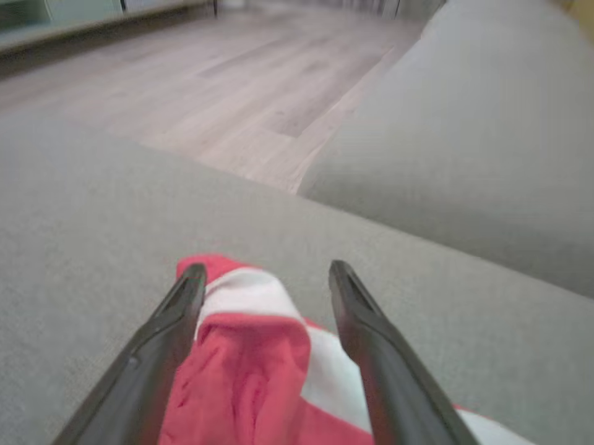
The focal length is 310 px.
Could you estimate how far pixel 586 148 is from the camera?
454 millimetres

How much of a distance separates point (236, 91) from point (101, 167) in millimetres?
1432

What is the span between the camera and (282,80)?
1721mm

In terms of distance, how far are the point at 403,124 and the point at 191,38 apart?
2.445 m

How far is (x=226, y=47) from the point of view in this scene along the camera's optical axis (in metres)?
2.200

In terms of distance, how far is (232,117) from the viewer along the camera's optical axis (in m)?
1.352

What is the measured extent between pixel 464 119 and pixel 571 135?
5.91 inches

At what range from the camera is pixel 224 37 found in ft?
7.931

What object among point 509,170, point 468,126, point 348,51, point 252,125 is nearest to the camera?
point 509,170

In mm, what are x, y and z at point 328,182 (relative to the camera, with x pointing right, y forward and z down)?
(42, 428, -54)

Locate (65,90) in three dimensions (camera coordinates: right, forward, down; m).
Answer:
(-1.208, 1.504, -0.697)

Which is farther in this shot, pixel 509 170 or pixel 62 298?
pixel 509 170

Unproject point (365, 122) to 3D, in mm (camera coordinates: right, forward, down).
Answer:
(107, 513, -159)

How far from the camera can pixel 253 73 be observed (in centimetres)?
179.5

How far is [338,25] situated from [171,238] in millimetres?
3243

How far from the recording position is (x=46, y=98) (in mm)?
1420

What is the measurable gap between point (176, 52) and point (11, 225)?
7.367 ft

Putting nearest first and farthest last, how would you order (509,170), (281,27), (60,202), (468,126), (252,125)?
(60,202), (509,170), (468,126), (252,125), (281,27)

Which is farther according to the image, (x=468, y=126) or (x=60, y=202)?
(x=468, y=126)

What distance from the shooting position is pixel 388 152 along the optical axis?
43.3cm

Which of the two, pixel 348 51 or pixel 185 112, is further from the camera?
pixel 348 51

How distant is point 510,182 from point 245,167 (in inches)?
31.42

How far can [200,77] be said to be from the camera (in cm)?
170.9
